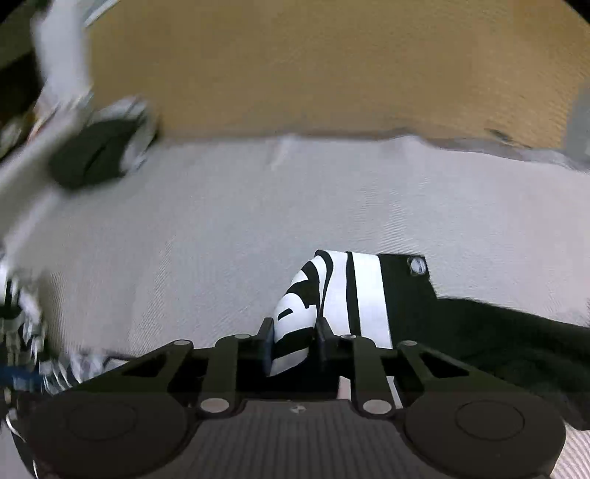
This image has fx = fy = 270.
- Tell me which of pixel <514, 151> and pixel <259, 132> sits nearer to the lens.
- pixel <514, 151>
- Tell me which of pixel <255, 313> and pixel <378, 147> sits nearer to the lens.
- pixel <255, 313>
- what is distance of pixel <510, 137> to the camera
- about 28.7 centimetres
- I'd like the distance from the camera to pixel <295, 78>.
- about 33.7 centimetres
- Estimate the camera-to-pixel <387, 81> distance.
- about 30.1 centimetres
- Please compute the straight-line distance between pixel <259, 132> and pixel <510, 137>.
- about 39.8 centimetres
